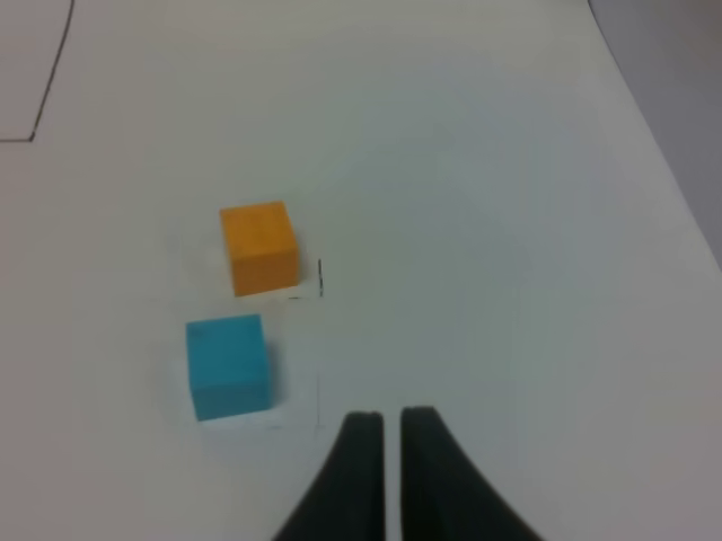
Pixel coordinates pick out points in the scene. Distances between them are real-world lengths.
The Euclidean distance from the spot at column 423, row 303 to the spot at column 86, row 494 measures 21.9 centimetres.
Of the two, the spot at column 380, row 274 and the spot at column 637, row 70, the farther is the spot at column 637, row 70.
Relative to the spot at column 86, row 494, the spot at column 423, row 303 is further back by 8.8 centimetres.
